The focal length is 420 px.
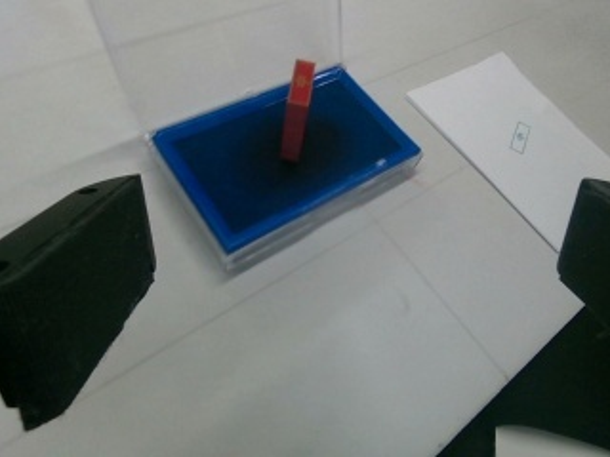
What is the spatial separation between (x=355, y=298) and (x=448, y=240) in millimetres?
69

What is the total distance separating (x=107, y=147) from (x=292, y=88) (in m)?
0.113

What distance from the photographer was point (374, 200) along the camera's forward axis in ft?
0.795

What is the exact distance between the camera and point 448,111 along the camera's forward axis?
289 mm

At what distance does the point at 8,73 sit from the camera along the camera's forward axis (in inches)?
9.98

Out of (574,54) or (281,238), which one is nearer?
(281,238)

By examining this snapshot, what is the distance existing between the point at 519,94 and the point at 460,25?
87 millimetres

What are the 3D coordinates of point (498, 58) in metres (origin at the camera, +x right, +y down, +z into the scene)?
(0.157, -0.138, 0.325)

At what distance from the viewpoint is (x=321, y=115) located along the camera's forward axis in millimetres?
252

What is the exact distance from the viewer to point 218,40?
26.6 centimetres

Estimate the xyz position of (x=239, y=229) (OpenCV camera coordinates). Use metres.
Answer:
(-0.032, 0.000, 0.205)

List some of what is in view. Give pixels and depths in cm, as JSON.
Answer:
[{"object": "blue case", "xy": [231, 181], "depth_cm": 22.0}, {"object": "red block", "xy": [300, 107], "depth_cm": 19.6}]

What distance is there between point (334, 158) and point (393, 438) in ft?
0.479

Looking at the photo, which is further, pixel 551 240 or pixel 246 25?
pixel 246 25

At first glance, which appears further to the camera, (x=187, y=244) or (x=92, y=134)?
(x=92, y=134)

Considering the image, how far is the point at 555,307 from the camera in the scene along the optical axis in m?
0.223

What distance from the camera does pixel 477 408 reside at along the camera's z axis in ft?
0.625

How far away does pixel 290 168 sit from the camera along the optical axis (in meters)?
0.229
